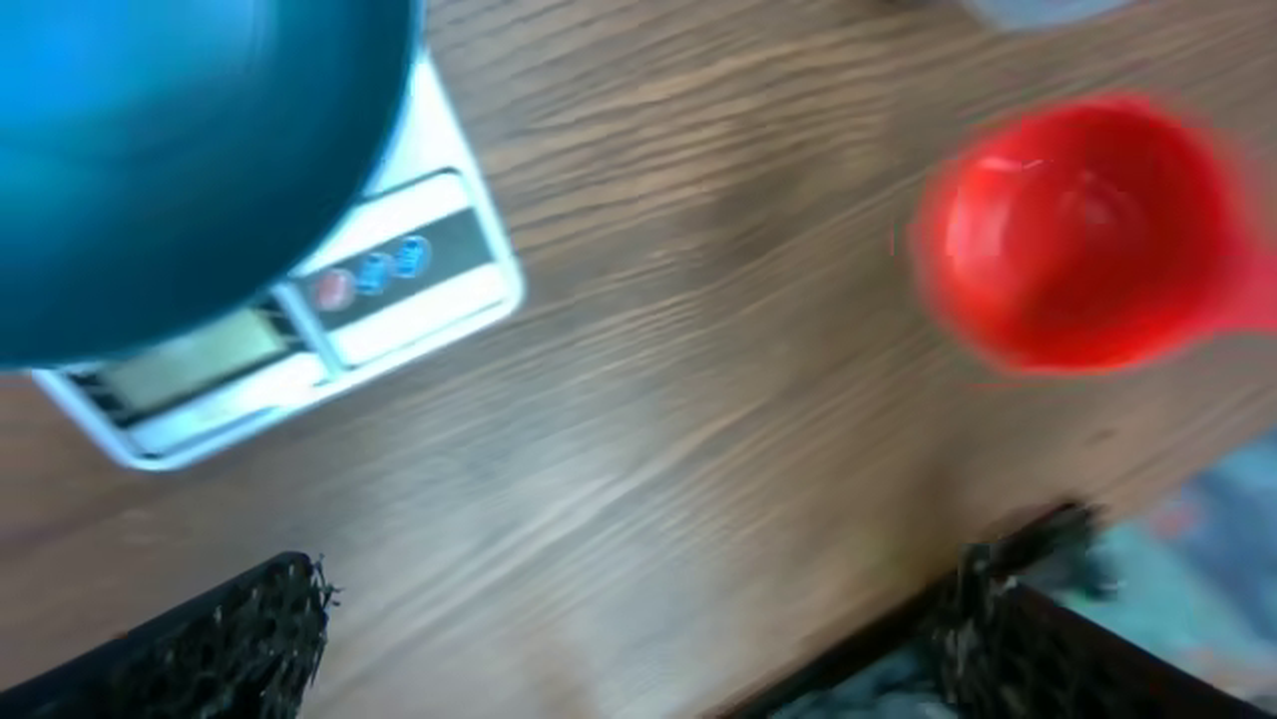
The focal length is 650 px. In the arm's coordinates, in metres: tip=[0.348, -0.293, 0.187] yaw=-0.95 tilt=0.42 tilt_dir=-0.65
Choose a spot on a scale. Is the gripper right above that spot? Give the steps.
Scale: at (410, 280)
Going straight down, the gripper lands at: (457, 309)
Offset right in the picture ≈ -0.017 m
Offset up in the picture ≈ 0.013 m
Picture right, in the arm's axes = (cos(yaw), sin(yaw)) = (cos(-0.95), sin(-0.95)) = (0.582, -0.813)
Picture up, in the arm's axes = (-sin(yaw), cos(yaw)) = (0.813, 0.582)
Move = offset right * picture right + offset up * picture up = -0.017 * (0.582, -0.813) + 0.013 * (0.813, 0.582) = (0.001, 0.021) m
New position = tip + move = (0.348, -0.293) + (0.001, 0.021) = (0.349, -0.272) m
Length of the move = sqrt(0.001^2 + 0.021^2) = 0.021 m
Lined up (within 0.02 m)? 0.021 >= 0.02, so no
